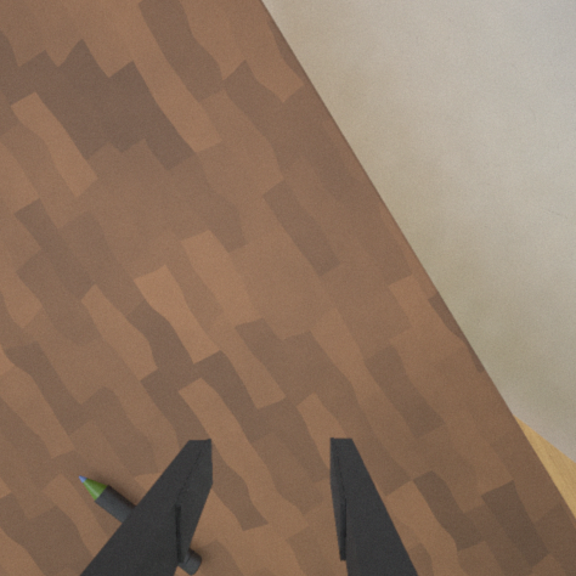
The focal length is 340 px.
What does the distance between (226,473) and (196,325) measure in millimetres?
96

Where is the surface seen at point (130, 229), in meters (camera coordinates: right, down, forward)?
(-0.091, -0.034, 0.201)

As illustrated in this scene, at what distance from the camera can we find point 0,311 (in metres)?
0.209

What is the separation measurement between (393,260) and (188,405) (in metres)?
0.152

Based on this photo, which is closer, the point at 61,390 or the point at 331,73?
the point at 61,390

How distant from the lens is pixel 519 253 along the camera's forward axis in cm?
30.4

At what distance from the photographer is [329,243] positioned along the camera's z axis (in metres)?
0.197

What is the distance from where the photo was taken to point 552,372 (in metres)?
0.381

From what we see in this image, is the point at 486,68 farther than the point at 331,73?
No

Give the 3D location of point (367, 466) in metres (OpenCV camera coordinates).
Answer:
(0.050, 0.111, 0.213)

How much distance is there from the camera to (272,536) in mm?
220

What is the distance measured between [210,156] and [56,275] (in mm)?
115

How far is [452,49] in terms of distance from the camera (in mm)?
234

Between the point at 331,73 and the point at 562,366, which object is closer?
the point at 562,366

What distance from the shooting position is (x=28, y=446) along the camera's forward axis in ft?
0.718

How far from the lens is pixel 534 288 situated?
0.315m

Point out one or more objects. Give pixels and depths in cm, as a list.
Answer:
- pen [120,510]: 21.1 cm

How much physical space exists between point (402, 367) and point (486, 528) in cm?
12.0
